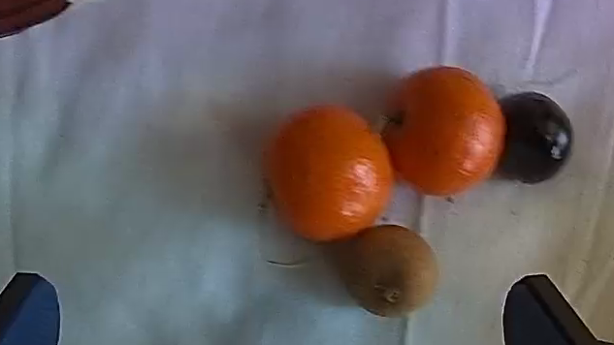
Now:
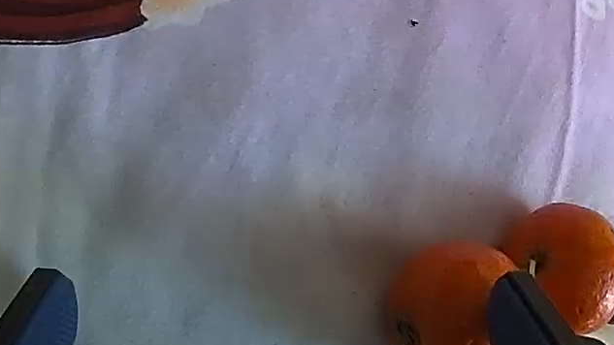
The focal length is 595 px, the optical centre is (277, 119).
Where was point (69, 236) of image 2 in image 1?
[30, 162]
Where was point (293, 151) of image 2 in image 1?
[183, 71]
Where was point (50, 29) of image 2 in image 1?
[9, 25]
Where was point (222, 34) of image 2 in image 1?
[124, 0]
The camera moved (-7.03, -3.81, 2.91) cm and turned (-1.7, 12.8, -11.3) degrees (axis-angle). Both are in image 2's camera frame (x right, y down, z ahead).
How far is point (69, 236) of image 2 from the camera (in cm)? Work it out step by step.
Match in image 1: (30, 162)
Lens distortion: too large to triangulate
Depth by eye ≈ 12.7 cm
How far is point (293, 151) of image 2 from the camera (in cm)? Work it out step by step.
Match in image 1: (183, 71)
Lens distortion: small
Without the rotation = (183, 71) rotated by (1.7, -12.8, 11.3) degrees = (54, 17)
Parallax in x = 54 - 293 = -239 px
Pixels from centre = 54 - 277 = -223 px
Depth = (focal length · move right - pixels from centre · move ahead) / parallax = (595 · (-7.03) - (-223) · 2.91) / (-239) = (-4182.85 - (-648.93)) / (-239) = -3533.92 / (-239) = 14.8 cm
